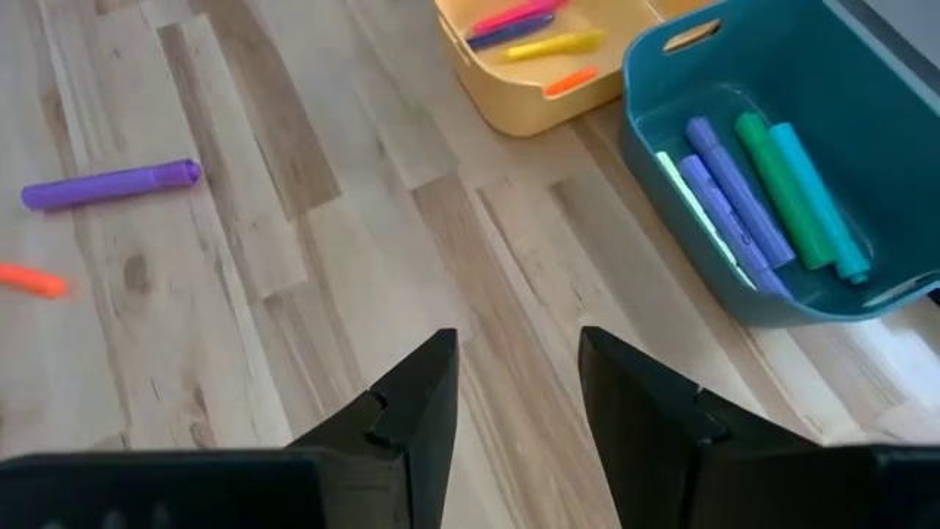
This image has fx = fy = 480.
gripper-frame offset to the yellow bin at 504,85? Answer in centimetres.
right 1 cm / up 6 cm / forward 22 cm
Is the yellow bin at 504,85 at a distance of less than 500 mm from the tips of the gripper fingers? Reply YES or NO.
YES
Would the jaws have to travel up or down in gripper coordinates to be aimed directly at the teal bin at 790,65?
up
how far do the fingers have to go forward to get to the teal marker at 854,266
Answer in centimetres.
19 cm
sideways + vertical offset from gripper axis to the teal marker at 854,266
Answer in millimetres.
right 229 mm / down 51 mm
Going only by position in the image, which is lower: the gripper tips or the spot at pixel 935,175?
the gripper tips
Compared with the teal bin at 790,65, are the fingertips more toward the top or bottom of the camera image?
bottom
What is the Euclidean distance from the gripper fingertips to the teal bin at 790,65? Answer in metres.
0.34 m
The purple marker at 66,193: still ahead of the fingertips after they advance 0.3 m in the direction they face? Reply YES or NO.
NO
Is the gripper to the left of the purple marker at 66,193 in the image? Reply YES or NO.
NO
